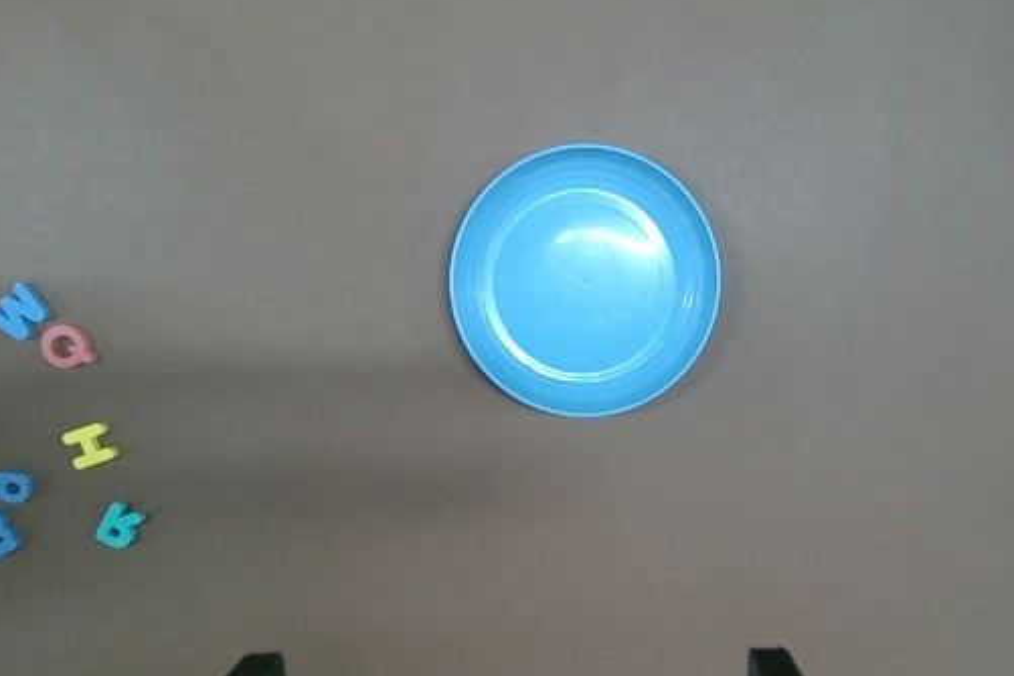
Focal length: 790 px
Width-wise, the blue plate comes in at 7.7in.
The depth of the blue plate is 23.1in.
